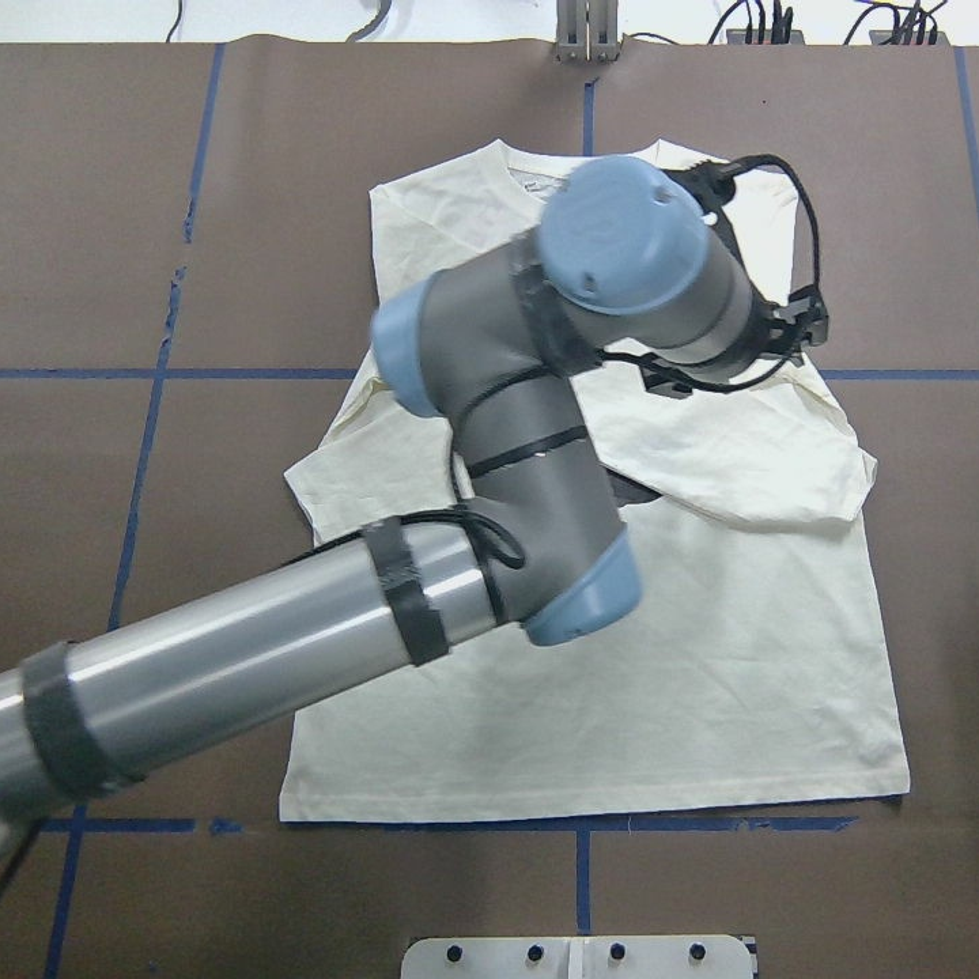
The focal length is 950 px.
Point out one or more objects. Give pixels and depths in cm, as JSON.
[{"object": "aluminium frame post", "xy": [588, 31], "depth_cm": 99.1}]
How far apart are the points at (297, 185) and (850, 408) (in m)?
0.60
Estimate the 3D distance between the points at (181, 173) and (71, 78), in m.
0.19
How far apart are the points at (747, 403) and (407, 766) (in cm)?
43.7
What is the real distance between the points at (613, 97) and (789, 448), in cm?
44.2
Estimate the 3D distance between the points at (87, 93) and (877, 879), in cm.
109.2
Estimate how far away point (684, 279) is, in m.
0.48
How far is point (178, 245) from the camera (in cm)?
94.0
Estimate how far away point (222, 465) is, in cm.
86.0
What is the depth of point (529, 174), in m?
0.97
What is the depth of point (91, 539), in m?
0.83
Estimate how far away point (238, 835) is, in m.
0.75
